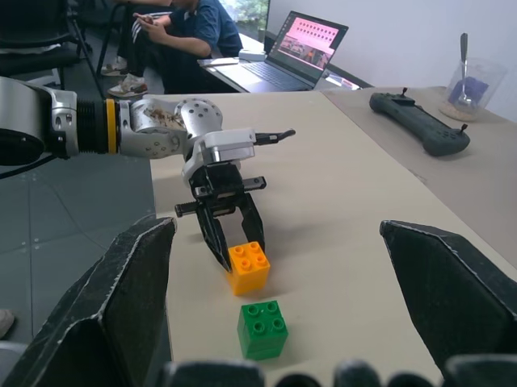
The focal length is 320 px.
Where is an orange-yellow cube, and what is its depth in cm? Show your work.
Location: (247, 268)
Endpoints: (241, 244), (253, 290)
Size in the image = √((253 − 241)² + (290 − 244)²) = 48 px
Real size ≈ 4.6 cm
Distance from the camera = focal length × real size ÷ size in the image = 320 × 4.6 ÷ 48 = 30.7 cm
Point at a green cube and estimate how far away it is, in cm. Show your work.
Location: (262, 329)
Endpoints: (258, 303), (267, 359)
Size in the image = √((267 − 258)² + (359 − 303)²) = 57 px
Real size ≈ 4.6 cm
Distance from the camera = focal length × real size ÷ size in the image = 320 × 4.6 ÷ 57 = 25.8 cm
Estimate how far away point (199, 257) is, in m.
0.330
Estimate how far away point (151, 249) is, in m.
0.081
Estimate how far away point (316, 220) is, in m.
0.391
